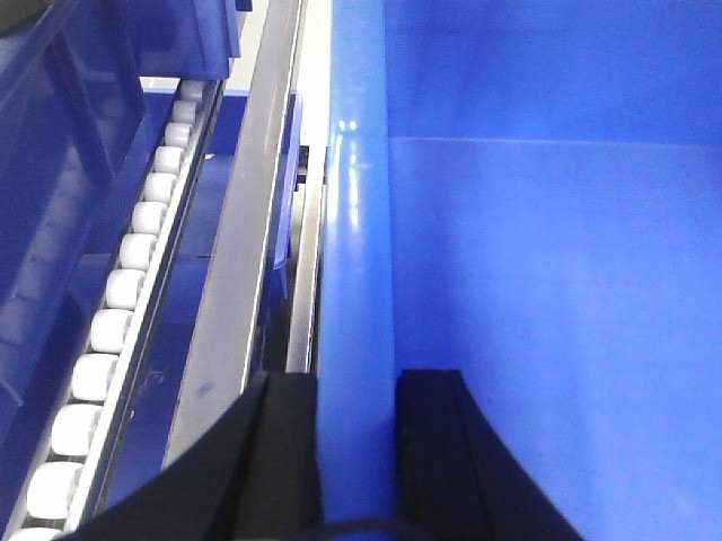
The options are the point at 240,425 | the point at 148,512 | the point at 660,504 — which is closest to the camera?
the point at 148,512

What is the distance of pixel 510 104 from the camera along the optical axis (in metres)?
0.313

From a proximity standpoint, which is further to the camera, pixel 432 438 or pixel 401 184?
pixel 401 184

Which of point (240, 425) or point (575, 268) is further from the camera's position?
point (575, 268)

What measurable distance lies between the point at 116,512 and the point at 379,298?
2.72 inches

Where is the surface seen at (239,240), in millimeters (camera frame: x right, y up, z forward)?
(-76, 4, 393)

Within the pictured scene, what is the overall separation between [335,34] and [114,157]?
13.02 inches

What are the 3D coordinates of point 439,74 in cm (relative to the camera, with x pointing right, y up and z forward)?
(4.8, 9.0, 29.4)

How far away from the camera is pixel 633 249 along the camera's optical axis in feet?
1.011

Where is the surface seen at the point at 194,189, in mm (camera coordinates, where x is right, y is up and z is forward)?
(-140, 52, 513)

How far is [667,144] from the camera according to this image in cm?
33.9

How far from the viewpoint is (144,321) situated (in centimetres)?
40.8

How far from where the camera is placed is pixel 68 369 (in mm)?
374

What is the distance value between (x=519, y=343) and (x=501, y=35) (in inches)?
5.94

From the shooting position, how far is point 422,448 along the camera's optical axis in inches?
3.45

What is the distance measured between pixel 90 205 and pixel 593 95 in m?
0.355

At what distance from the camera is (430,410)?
0.096 m

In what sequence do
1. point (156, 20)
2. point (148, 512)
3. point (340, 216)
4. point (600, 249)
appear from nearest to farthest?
point (148, 512), point (340, 216), point (600, 249), point (156, 20)

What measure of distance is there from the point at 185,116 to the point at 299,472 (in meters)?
0.522

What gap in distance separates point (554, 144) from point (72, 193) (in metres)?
0.329

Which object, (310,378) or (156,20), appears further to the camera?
(156,20)

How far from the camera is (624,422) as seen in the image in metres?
0.269

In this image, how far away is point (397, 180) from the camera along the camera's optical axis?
329mm
